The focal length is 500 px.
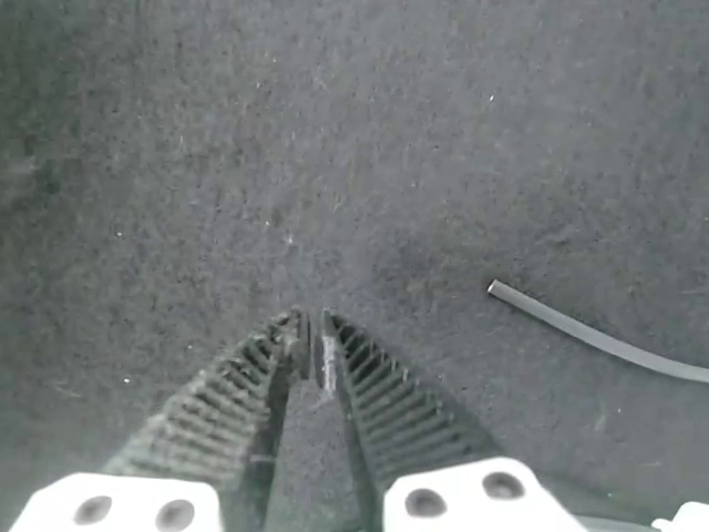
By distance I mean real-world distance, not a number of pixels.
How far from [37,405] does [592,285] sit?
0.179m

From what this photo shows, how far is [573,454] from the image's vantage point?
165 millimetres

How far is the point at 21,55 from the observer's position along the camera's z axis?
0.465ft

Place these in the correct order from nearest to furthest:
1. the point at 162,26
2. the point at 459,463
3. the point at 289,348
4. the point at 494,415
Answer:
the point at 459,463
the point at 289,348
the point at 162,26
the point at 494,415

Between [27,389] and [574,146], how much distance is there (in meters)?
0.184

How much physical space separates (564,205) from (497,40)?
5.1cm

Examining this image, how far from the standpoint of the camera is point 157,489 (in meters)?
0.075

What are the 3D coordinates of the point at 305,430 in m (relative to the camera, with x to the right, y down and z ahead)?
(-0.014, 0.056, 0.164)

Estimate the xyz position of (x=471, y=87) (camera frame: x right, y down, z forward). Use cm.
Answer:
(3.5, -4.9, 14.3)

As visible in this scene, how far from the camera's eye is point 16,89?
0.143m

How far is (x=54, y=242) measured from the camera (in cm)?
15.2

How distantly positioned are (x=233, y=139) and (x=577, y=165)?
10.1cm

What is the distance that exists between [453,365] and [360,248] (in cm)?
4.8

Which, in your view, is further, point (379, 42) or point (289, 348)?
point (379, 42)

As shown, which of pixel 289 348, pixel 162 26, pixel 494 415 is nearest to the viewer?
pixel 289 348

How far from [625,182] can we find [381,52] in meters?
0.080

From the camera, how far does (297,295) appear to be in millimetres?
155

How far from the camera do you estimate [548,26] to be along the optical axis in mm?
140

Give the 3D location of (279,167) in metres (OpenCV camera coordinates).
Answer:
(-0.020, -0.027, 0.148)

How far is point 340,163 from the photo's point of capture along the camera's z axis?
0.147 m

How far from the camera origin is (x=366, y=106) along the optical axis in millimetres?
144

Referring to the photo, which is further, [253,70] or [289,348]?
[253,70]

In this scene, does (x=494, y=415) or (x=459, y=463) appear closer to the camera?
(x=459, y=463)
